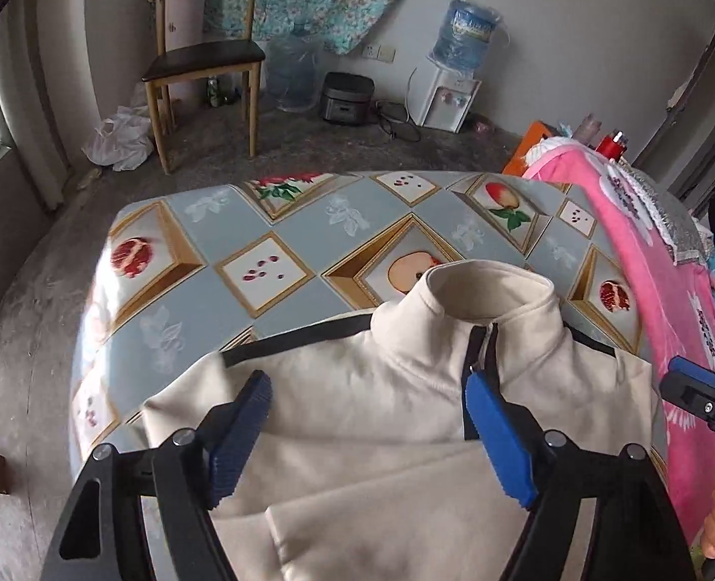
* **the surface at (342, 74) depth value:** 125.6 cm
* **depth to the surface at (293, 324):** 24.8 cm
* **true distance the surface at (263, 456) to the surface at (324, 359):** 8.3 cm
